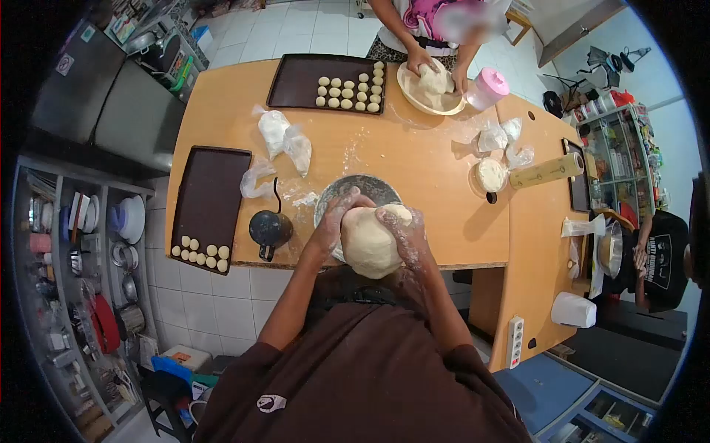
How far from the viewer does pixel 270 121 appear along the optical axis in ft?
1.850

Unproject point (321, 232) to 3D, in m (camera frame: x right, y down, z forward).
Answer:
(-0.060, 0.004, 0.349)

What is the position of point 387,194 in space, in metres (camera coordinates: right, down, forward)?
(0.071, -0.092, 0.588)

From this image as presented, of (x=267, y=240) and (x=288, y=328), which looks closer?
(x=288, y=328)

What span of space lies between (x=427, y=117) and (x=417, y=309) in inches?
23.57

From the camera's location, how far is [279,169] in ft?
1.995

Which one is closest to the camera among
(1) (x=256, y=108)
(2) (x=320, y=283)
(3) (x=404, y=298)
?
(3) (x=404, y=298)

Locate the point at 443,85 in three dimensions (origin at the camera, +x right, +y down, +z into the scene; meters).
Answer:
(0.244, -0.421, 0.535)

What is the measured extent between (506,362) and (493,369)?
0.204ft

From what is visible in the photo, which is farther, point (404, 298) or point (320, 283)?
point (320, 283)

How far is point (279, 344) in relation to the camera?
0.314 metres

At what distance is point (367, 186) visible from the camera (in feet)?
1.983

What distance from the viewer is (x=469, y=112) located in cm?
67.8

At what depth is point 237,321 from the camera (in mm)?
1264

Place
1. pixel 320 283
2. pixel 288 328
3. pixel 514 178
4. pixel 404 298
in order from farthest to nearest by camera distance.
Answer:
pixel 514 178
pixel 320 283
pixel 404 298
pixel 288 328

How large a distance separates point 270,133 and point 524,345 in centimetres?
125.0

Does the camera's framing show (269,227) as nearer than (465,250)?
Yes

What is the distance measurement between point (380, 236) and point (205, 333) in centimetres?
162.2

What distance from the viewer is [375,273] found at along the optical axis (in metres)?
0.413

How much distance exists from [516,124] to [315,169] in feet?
2.521

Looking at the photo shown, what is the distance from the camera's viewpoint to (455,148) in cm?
67.4

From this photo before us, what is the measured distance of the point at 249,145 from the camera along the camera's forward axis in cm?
59.0

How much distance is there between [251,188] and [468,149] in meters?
0.686
